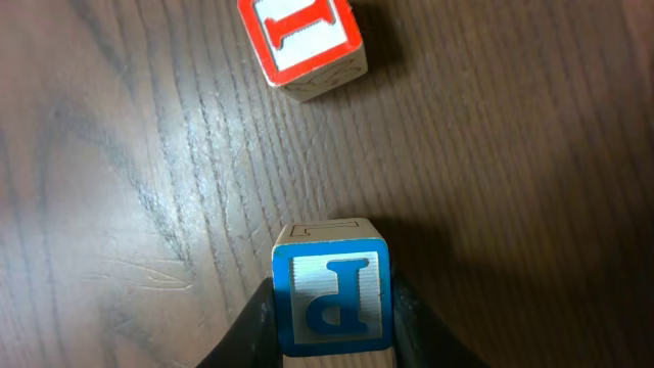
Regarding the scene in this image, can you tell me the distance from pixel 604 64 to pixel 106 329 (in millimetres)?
224

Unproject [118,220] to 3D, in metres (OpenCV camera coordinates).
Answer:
(-0.091, 0.017, 0.146)

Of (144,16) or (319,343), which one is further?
(144,16)

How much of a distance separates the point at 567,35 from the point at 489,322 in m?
0.104

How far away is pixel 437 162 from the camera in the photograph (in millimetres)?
120

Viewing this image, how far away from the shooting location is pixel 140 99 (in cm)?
14.0

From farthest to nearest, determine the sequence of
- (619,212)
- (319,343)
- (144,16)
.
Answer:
(144,16) → (619,212) → (319,343)

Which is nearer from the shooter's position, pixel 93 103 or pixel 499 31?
pixel 499 31

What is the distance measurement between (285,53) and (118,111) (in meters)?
0.090

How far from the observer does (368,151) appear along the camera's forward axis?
0.125 m

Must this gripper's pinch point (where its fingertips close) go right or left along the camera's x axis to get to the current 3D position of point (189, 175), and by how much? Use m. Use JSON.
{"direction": "left", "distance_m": 0.056}

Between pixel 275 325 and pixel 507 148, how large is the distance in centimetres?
9.8

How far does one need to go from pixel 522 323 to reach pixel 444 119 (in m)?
0.079

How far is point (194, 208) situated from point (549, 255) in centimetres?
13.6

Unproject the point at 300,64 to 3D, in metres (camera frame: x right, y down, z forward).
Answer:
(-0.007, -0.034, 0.097)

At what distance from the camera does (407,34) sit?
119 mm

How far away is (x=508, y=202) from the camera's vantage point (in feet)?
0.384

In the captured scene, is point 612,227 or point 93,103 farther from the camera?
point 93,103

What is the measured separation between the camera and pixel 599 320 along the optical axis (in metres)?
0.114

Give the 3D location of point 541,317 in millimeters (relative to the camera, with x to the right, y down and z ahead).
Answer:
(78, 48, 118)

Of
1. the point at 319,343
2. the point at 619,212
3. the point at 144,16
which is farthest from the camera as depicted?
the point at 144,16

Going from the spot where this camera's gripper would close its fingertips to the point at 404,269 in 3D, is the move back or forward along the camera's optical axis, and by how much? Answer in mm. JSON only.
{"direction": "forward", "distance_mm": 30}

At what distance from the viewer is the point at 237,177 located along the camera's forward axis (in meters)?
0.135

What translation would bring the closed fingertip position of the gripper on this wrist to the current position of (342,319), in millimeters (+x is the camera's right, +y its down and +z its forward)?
(5, -1, -13)

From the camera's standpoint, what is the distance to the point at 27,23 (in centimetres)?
14.7

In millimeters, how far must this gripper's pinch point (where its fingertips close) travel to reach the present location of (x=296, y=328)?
14

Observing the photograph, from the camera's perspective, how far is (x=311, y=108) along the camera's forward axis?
127 millimetres
